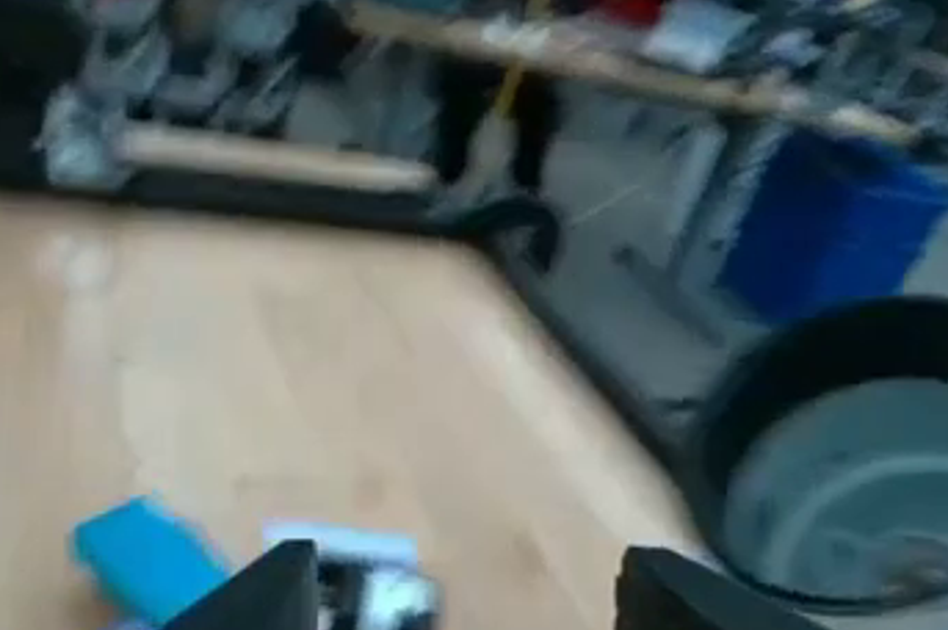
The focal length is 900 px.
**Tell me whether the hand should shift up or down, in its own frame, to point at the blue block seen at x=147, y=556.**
Down

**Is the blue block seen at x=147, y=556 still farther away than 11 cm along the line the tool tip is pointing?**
Yes

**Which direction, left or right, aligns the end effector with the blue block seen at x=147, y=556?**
left

